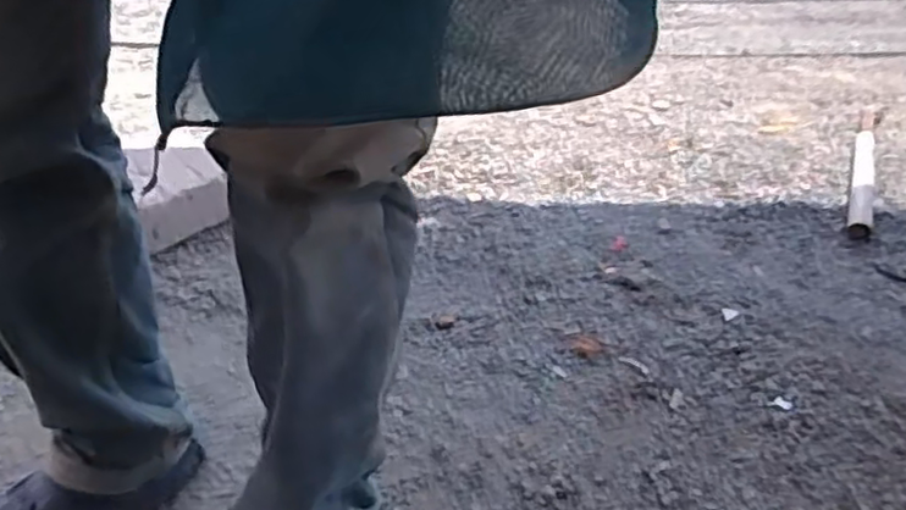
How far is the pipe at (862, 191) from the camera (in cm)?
134.4
